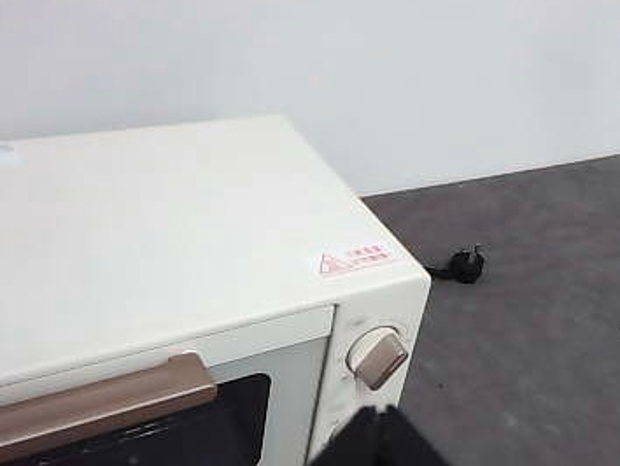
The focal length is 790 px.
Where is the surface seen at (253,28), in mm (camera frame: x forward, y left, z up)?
(740, 51, 185)

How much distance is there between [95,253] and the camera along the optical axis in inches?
17.17

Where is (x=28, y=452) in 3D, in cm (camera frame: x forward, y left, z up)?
(35.3, 12.1, -9.5)

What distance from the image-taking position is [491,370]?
69.8 centimetres

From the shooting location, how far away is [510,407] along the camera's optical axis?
0.662 meters

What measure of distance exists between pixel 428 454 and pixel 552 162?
985mm

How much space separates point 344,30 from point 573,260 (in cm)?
35.2

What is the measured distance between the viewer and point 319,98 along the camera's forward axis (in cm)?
81.6

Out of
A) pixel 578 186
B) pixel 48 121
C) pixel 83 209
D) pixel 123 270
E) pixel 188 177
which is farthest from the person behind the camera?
pixel 578 186

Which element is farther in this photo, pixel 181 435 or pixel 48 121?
pixel 48 121

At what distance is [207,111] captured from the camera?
76.7cm

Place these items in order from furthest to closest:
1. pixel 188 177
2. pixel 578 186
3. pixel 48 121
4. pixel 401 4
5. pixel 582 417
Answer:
pixel 578 186, pixel 401 4, pixel 48 121, pixel 582 417, pixel 188 177

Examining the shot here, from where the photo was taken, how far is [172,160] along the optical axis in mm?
526

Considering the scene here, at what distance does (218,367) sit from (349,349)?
8.2 cm

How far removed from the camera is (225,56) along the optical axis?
74.3 centimetres

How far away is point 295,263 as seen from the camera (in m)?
0.449

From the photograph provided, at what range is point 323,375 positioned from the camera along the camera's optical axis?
1.542ft

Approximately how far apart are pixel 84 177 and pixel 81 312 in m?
0.125

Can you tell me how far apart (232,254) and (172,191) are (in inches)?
2.80

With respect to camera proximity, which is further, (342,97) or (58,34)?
(342,97)

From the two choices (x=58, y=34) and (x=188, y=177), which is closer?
(x=188, y=177)

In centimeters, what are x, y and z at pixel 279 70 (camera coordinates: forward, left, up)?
(77.6, 2.9, 15.5)

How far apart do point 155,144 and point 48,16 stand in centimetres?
19.3
